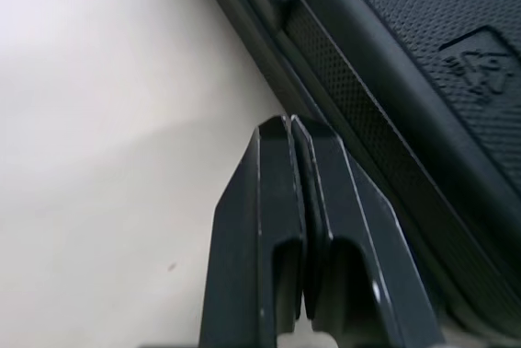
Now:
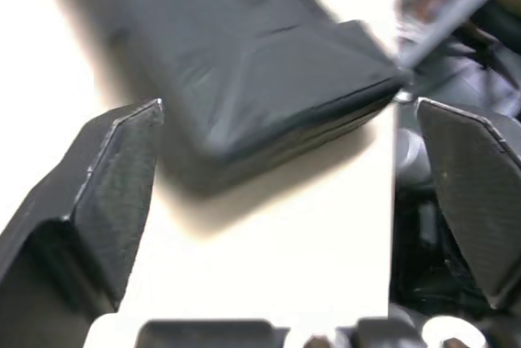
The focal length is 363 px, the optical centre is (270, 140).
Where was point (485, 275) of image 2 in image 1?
on the gripper
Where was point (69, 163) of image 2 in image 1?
on the gripper
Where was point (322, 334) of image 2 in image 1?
moved
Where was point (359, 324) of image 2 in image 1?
on the gripper
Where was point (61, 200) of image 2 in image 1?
on the gripper
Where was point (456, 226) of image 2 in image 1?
on the gripper
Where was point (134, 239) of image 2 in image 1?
on the gripper
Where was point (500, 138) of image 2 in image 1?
on the gripper
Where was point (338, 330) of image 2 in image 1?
out of view
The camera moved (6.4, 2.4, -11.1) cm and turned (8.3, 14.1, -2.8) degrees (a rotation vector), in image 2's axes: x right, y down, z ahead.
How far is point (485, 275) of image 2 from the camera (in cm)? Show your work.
In image 1: it moves with the camera, so can't triangulate
Depth by eye ≈ 7.2 cm
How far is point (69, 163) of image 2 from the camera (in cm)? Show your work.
In image 1: it moves with the camera, so can't triangulate
Depth by eye ≈ 6.4 cm
